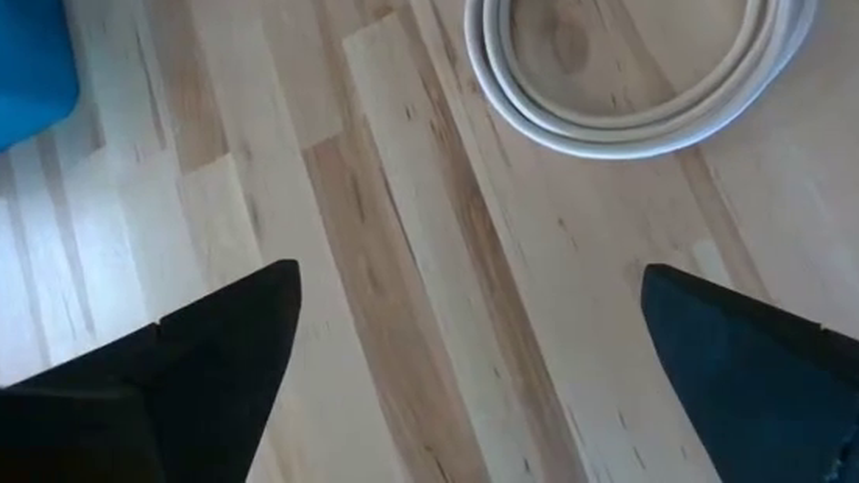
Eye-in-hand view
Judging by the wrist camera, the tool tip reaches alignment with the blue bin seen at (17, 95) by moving up.
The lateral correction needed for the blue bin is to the left.
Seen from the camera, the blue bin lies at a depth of 306 mm.
